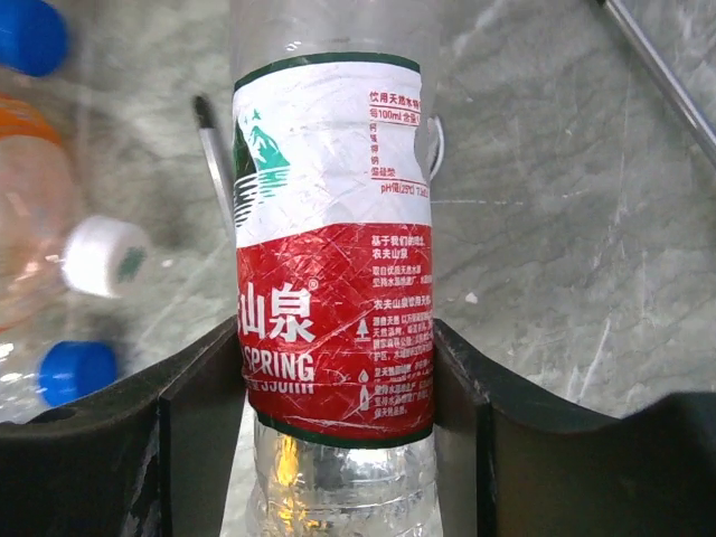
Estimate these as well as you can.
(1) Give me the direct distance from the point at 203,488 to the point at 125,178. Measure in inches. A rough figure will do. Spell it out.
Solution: seven inches
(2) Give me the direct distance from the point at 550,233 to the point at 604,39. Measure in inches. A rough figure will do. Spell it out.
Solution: three inches
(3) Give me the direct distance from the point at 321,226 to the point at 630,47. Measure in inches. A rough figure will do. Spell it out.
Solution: five inches
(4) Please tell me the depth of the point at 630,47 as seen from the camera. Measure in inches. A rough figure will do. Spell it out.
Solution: seven inches
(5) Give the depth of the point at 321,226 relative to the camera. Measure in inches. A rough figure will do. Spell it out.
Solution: four inches
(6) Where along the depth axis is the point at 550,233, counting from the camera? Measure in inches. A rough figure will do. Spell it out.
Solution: seven inches
